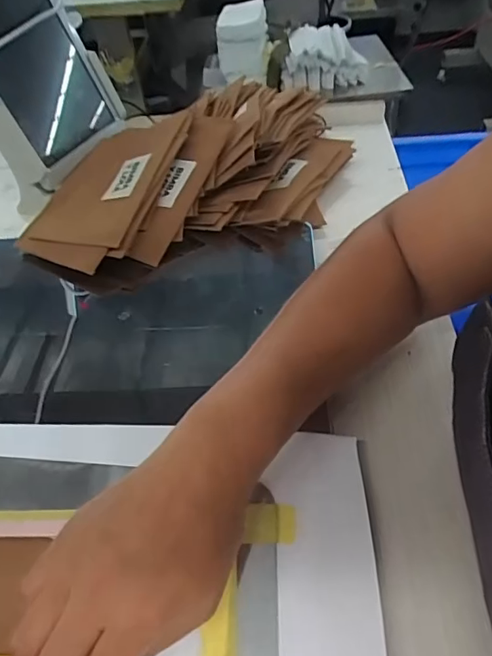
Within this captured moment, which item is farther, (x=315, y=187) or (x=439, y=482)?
(x=315, y=187)

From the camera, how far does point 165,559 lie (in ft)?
0.790

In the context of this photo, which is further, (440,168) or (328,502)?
(440,168)

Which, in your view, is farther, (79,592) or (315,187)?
(315,187)

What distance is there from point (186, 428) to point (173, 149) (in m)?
0.343

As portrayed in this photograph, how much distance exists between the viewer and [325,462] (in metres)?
0.347

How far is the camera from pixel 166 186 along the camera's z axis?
20.81 inches

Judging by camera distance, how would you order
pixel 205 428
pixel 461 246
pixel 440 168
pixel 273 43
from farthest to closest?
1. pixel 273 43
2. pixel 440 168
3. pixel 461 246
4. pixel 205 428

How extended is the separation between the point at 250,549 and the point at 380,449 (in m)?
0.113

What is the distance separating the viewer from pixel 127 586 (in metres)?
0.231

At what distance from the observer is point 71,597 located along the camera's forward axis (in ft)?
0.775

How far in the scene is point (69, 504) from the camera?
0.339 m

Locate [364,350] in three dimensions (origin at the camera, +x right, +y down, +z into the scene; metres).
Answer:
(0.079, 0.015, 0.344)

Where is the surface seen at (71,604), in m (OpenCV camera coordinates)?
(-0.080, 0.126, 0.235)

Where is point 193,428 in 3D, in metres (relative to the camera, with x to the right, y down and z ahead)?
(-0.029, 0.055, 0.284)

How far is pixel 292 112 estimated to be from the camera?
578 mm

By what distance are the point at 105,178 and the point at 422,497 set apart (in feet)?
1.488

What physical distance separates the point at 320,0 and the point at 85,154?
5.955 ft

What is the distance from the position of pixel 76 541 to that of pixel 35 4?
0.577 m

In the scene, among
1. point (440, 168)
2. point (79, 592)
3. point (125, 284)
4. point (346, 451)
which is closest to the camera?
point (79, 592)

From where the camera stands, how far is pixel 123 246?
48.1 centimetres

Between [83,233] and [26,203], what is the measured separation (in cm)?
15.8

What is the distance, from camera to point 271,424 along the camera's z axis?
0.291 meters
